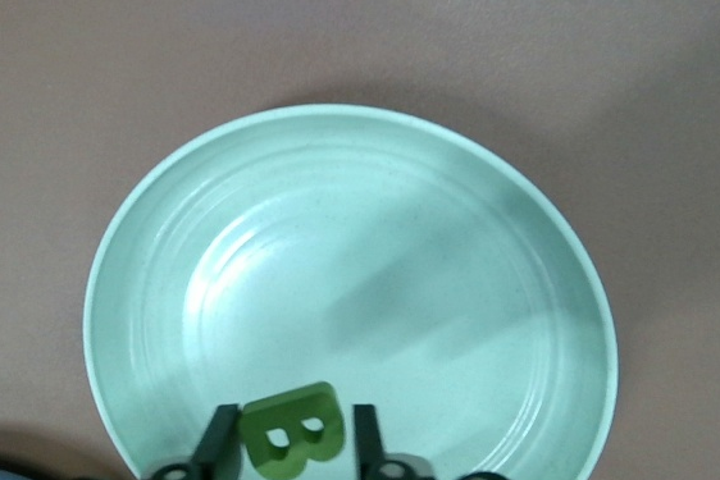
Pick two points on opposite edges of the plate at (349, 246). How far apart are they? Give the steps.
Real size: about 19.8 cm
Edge pixels: (90, 277), (612, 322)
Apparent size = sqrt((612 - 90)^2 + (322 - 277)^2) = 524 px
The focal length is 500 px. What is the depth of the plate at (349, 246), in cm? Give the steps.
Distance from the camera = focal length * real size / apparent size = 500 * 19.8 / 524 = 18.9 cm
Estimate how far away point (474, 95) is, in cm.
18.6
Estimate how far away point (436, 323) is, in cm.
20.3
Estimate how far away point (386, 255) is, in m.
0.200
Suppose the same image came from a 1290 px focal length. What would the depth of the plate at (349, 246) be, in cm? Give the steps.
Distance from the camera = focal length * real size / apparent size = 1290 * 19.8 / 524 = 48.7 cm
